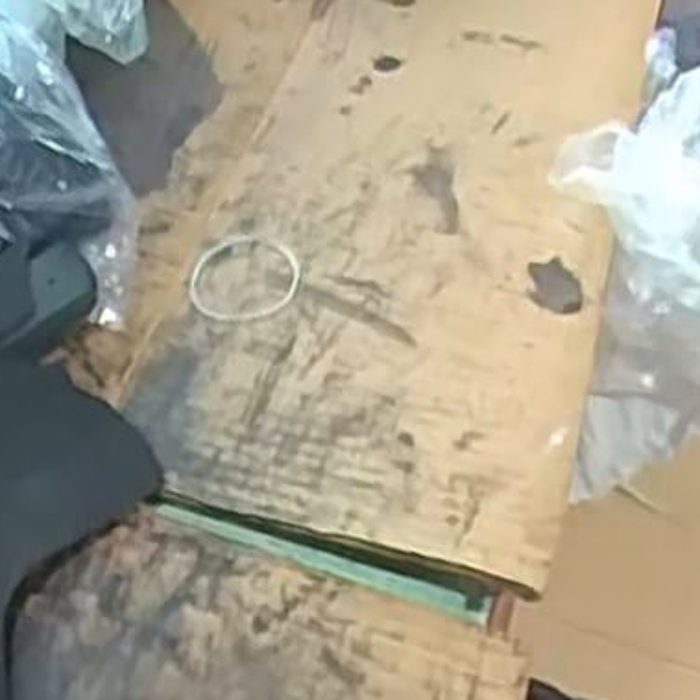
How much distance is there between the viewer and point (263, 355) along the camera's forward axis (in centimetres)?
60.4

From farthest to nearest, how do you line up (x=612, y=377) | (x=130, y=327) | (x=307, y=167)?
1. (x=612, y=377)
2. (x=307, y=167)
3. (x=130, y=327)

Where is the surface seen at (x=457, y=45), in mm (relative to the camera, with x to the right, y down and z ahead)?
(62, -175, 756)

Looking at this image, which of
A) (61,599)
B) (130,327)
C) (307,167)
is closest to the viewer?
(61,599)

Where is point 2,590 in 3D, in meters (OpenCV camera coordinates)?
(-0.131, 0.090, 0.509)

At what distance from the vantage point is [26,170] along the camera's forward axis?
22.80 inches

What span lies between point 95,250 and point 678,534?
1.016 meters

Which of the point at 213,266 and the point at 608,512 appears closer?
the point at 213,266

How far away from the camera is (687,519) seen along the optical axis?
148.2cm

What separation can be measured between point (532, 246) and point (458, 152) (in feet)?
0.249

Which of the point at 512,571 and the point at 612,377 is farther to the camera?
the point at 612,377

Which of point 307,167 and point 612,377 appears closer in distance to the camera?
point 307,167

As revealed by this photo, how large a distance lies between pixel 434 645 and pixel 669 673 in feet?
3.082

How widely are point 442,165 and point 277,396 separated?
0.175m

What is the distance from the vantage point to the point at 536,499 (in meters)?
0.548

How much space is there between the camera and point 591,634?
55.26 inches

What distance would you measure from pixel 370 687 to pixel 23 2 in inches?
14.11

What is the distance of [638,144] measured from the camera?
67.8cm

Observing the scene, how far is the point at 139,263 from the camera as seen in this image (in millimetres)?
629

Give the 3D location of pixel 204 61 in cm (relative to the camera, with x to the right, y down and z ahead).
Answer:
(-8.2, -16.2, 73.4)

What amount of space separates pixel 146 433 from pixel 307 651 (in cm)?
11.5

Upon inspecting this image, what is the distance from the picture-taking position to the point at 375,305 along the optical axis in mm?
624

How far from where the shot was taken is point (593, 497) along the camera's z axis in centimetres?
147.1
